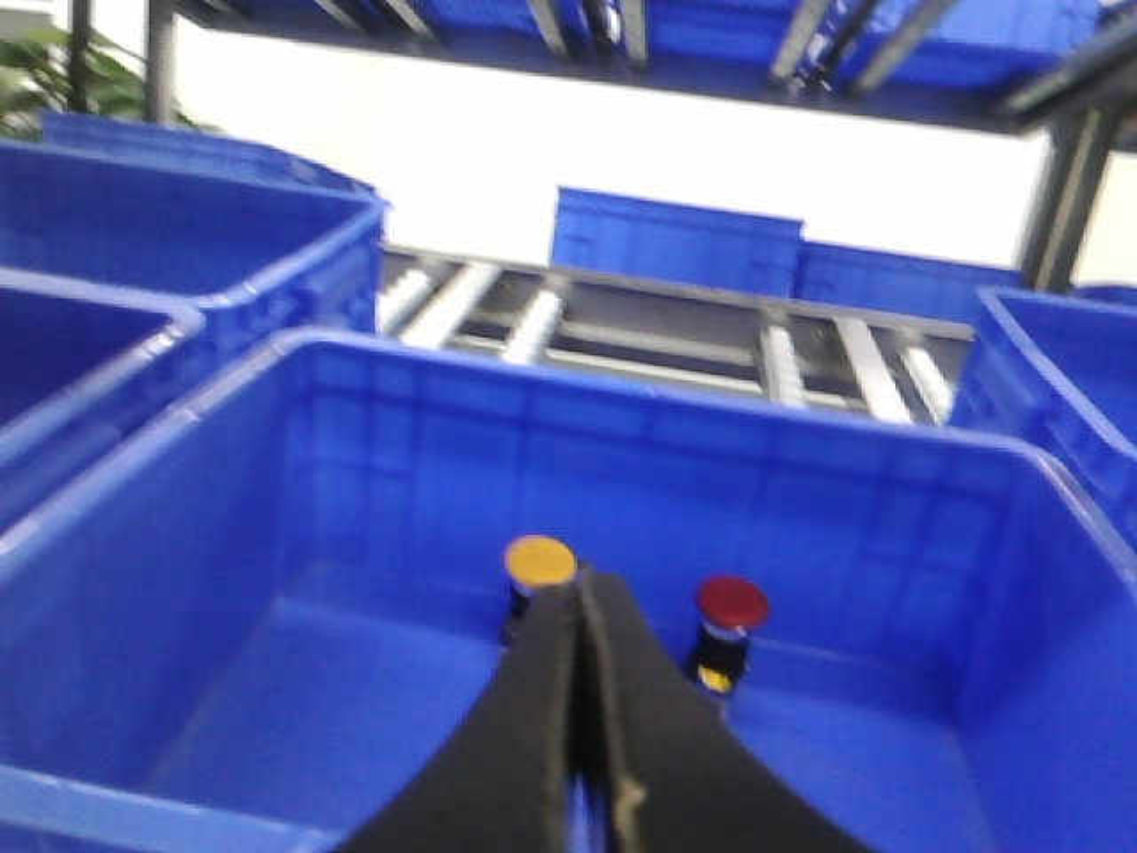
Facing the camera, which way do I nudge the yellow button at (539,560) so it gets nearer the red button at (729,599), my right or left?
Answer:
left
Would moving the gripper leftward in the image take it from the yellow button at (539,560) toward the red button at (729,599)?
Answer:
no
